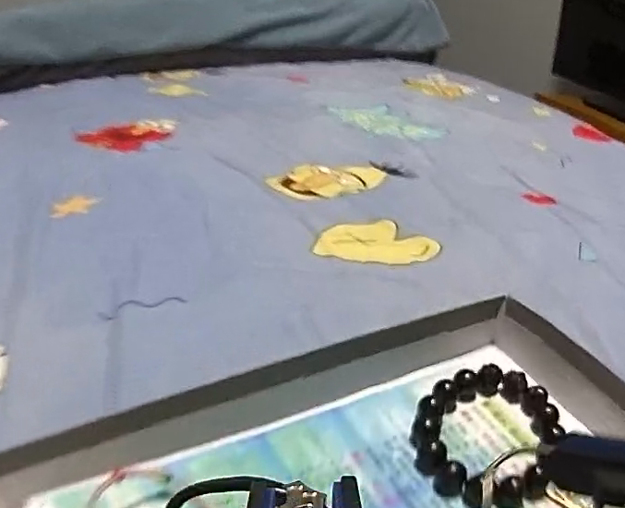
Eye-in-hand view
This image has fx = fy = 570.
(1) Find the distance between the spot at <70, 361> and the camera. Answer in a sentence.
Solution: The depth of the spot at <70, 361> is 30.3 centimetres.
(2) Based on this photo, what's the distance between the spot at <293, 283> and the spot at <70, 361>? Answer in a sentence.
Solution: The vector from the spot at <293, 283> to the spot at <70, 361> has a length of 15.6 centimetres.
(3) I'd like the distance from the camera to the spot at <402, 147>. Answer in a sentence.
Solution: The spot at <402, 147> sits 67.2 centimetres from the camera.
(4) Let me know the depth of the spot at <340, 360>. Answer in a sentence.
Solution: The spot at <340, 360> has a depth from the camera of 27.5 centimetres.
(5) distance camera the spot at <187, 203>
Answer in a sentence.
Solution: The camera is separated from the spot at <187, 203> by 49.8 centimetres.
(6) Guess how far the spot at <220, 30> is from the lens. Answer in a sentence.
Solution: The spot at <220, 30> lies at roughly 106.2 centimetres from the camera.
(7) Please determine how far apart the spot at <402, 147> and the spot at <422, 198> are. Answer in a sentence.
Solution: Going straight from the spot at <402, 147> to the spot at <422, 198> covers 15.4 centimetres.
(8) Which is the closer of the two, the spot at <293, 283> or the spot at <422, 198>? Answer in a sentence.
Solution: Of the spot at <422, 198> and the spot at <293, 283>, the one nearer the lens is the spot at <293, 283>.
